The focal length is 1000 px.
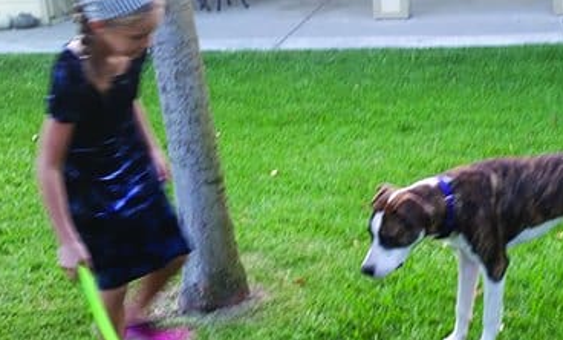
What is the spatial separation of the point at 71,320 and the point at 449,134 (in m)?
3.40

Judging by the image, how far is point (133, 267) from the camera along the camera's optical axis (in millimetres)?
3636

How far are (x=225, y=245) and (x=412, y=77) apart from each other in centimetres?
478

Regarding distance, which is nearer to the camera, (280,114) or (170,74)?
(170,74)

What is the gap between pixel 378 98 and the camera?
27.0 ft

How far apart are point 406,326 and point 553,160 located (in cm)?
100

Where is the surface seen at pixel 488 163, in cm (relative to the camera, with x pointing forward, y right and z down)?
(376, 79, -3)

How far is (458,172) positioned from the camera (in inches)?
146

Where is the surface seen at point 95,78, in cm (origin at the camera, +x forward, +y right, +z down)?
(328, -59, -29)

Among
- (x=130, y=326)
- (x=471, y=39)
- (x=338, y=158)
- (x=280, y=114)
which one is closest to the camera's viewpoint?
(x=130, y=326)

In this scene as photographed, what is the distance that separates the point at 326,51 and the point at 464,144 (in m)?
3.65

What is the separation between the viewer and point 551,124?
7.09 metres

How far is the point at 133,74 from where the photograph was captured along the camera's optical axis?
3465mm

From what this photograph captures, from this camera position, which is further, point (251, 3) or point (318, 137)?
point (251, 3)

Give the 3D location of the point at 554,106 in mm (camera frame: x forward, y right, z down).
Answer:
(7593, 2103, -491)

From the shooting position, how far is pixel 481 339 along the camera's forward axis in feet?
13.0

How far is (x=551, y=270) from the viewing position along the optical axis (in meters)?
4.72

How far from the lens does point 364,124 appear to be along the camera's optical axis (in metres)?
7.47

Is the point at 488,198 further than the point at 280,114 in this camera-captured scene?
No

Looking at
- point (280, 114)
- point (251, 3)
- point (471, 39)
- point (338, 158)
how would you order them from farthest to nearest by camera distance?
point (251, 3) → point (471, 39) → point (280, 114) → point (338, 158)

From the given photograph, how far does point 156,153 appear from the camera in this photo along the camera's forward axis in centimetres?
368

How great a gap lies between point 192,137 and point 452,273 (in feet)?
4.74

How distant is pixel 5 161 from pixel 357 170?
253cm
